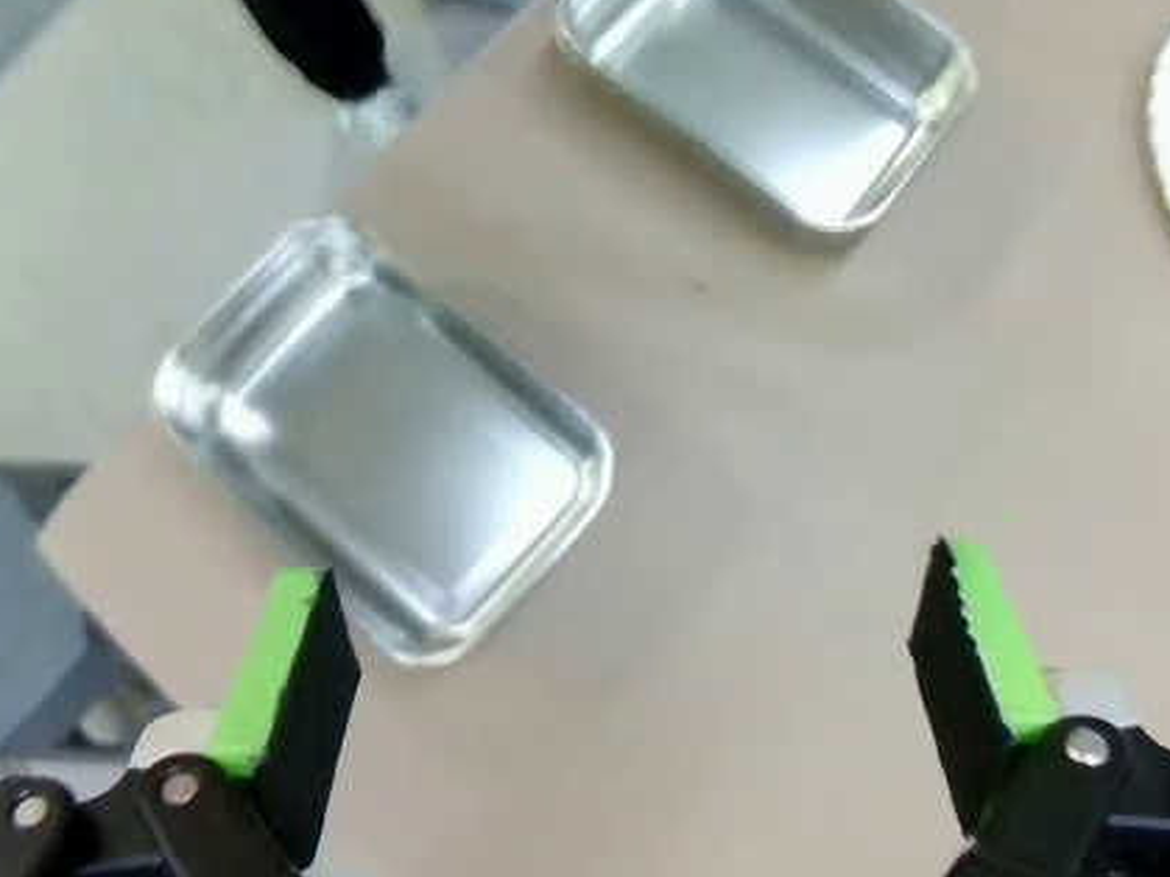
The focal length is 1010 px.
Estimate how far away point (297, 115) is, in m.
1.568
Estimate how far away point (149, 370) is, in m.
1.480
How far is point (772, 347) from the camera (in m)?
0.475
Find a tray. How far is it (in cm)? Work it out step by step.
Location: (403, 453)
Endpoints: (238, 287), (532, 581)
Span in the image = √((532 - 238)² + (581 - 287)²) = 416 px
Actual span ≈ 18.9 cm
Distance from the camera = focal length · actual span / span in the image = 1010 · 18.9 / 416 = 45.9 cm
